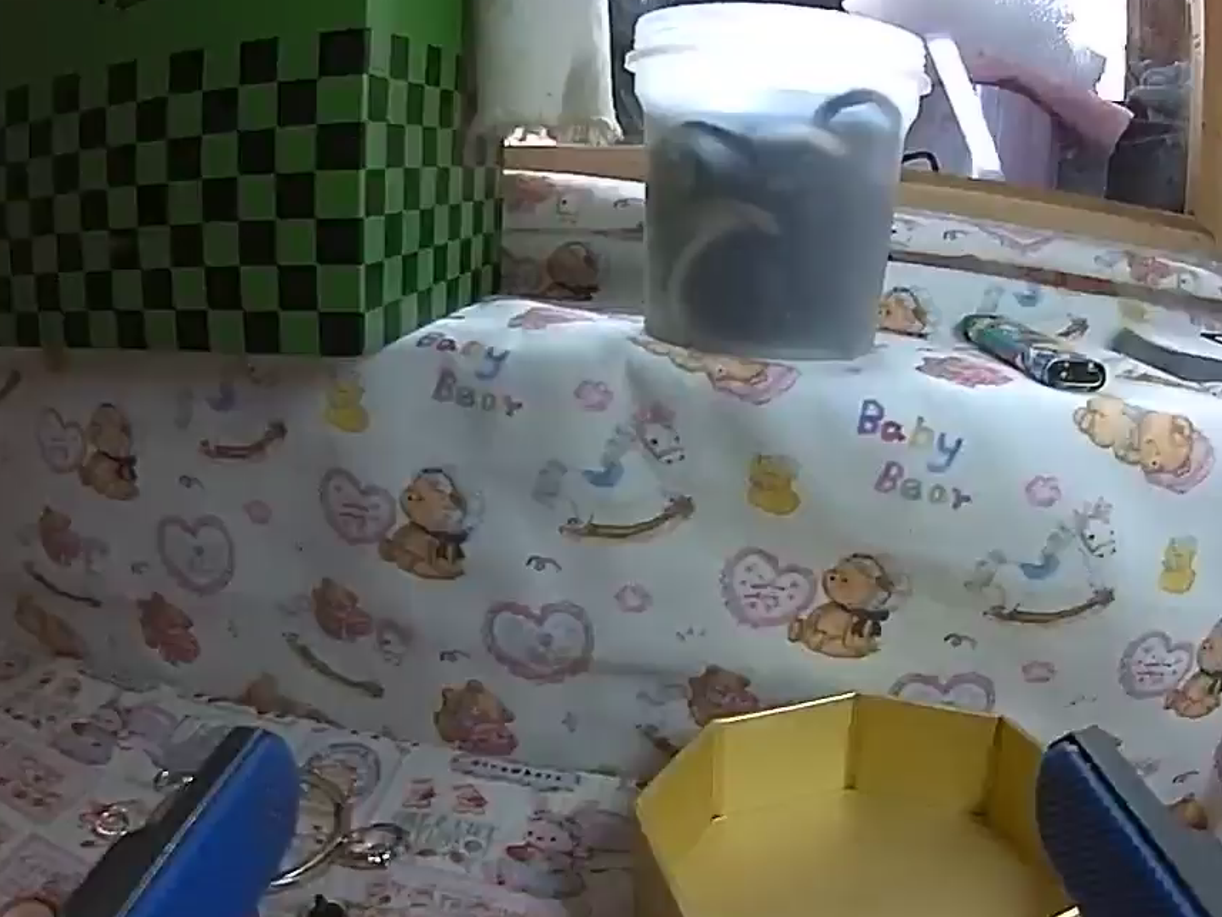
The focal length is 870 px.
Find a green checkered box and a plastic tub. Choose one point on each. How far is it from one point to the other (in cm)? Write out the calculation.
Green checkered box: pixel (220, 121), depth ~ 20.6 cm
Plastic tub: pixel (774, 114), depth ~ 22.7 cm
Offset in the image plane ~ 15.5 cm
Depth offset = 22.7 - 20.6 = 2.1 cm
Distance = sqrt(offset in the image plane**2 + depth offset**2) = sqrt(15.5**2 + 2.1**2) = 15.6 cm
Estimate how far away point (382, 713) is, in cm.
29.0
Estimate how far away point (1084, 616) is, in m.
0.240
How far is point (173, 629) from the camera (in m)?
0.289
